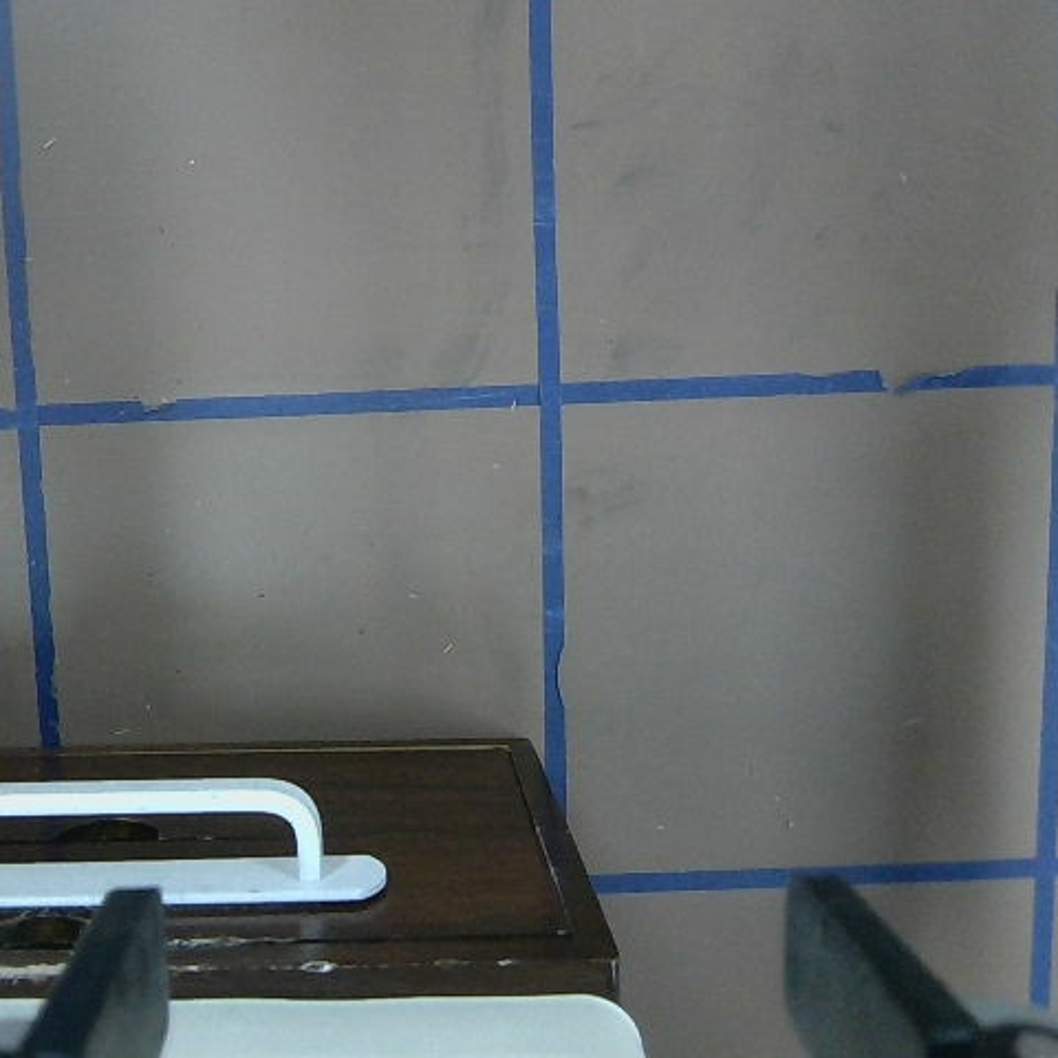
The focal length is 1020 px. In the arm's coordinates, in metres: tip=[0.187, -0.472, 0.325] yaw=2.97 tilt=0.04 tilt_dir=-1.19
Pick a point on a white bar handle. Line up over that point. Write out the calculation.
White bar handle: pixel (102, 794)
Going straight down, the gripper lands at: (437, 613)
Error right in the image ≈ -0.111 m
Error up in the image ≈ -0.034 m
Image right, in the arm's axes = (cos(yaw), sin(yaw)) = (cos(2.97), sin(2.97)) = (-0.985, 0.171)
Image up, in the arm's axes = (-sin(yaw), cos(yaw)) = (-0.171, -0.985)
Move = error right × image right + error up × image up = -0.111 × (-0.985, 0.171) + (-0.034) × (-0.171, -0.985) = (0.115, 0.015) m
Goal = tip + move = (0.187, -0.472) + (0.115, 0.015) = (0.302, -0.457) m
Distance to move = √(0.115² + 0.015²) = 0.116 m
Lined up before moving (within 0.02 m)? 0.116 ≥ 0.02, so no
